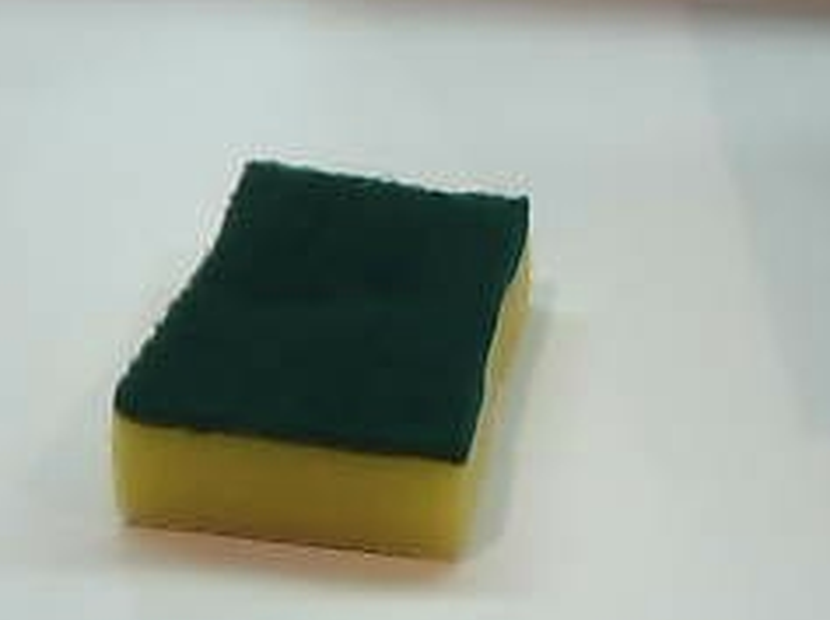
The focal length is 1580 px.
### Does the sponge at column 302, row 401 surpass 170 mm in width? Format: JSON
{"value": false}

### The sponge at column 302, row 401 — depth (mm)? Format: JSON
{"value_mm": 313}

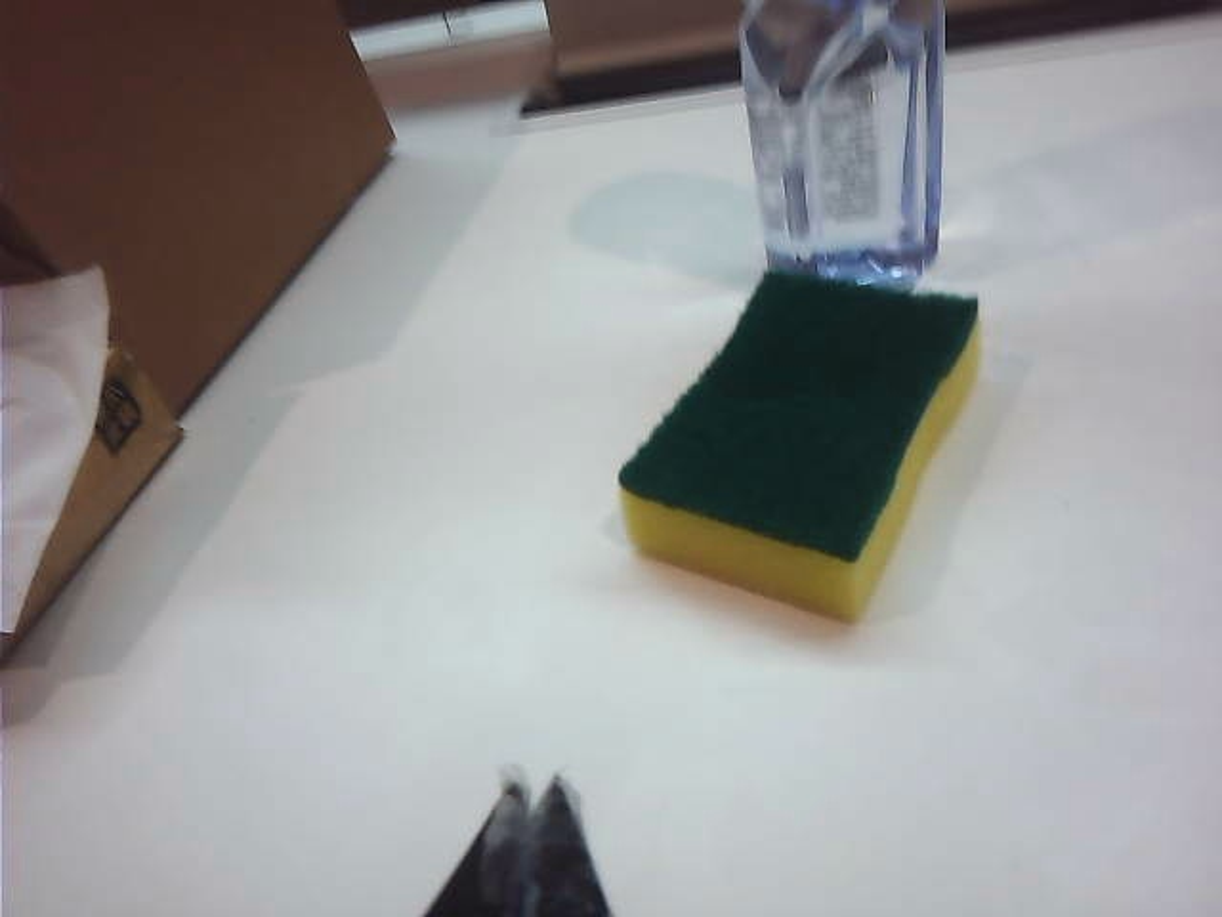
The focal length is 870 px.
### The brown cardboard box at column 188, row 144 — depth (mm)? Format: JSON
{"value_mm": 360}

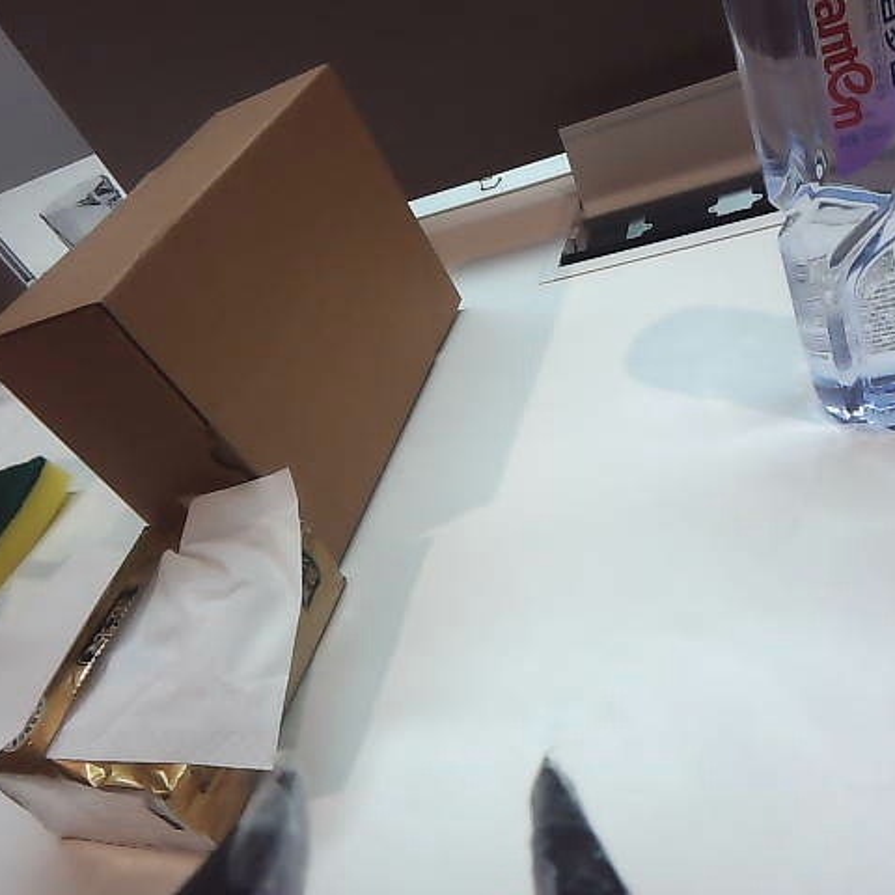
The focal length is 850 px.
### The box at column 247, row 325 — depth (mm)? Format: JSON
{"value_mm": 395}

